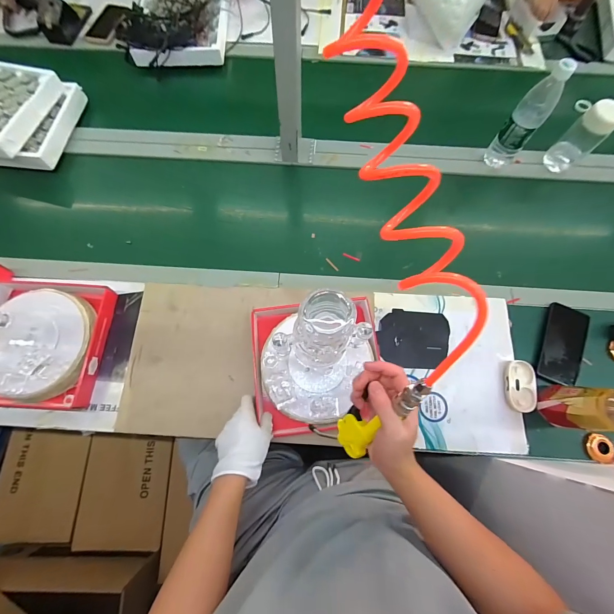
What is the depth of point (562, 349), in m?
0.615
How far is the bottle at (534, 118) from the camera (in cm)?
65.2
